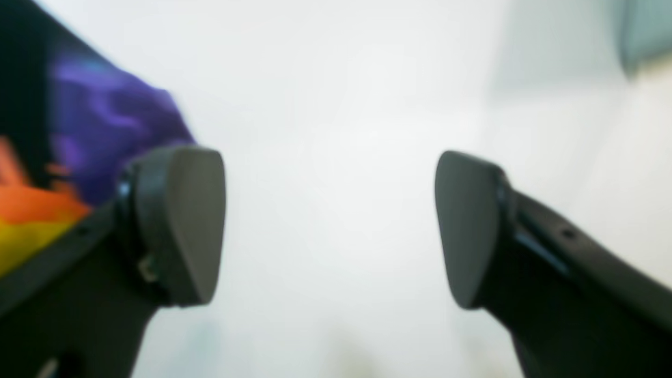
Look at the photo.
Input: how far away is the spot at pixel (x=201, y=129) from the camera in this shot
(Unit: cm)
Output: 24.0
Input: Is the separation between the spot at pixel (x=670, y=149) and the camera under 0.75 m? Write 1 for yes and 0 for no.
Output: 1
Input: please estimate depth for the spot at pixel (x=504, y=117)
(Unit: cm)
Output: 30.4
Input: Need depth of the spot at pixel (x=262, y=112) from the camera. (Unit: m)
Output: 0.253
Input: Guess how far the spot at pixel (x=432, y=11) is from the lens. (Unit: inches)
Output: 12.0
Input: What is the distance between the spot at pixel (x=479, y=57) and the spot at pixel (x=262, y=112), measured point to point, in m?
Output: 0.183
